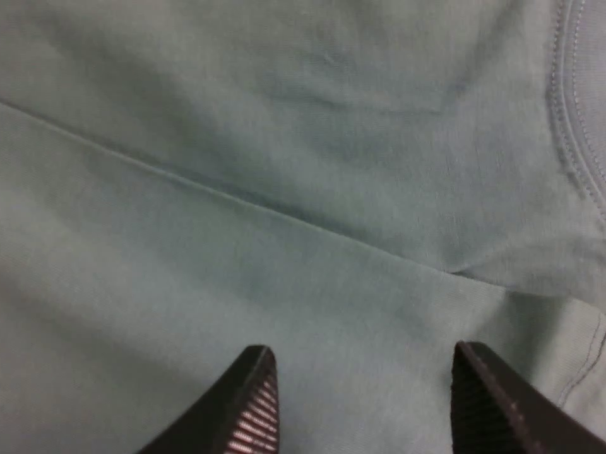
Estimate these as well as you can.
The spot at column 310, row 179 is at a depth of 193 millimeters.
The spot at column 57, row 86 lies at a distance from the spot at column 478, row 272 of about 152 millimeters.
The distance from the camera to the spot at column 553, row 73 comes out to 185 millimeters.
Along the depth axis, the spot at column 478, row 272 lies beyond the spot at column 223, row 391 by 94 millimeters.
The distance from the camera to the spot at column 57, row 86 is 196 millimeters.
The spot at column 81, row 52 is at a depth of 195 millimeters.
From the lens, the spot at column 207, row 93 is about 194 millimeters away.
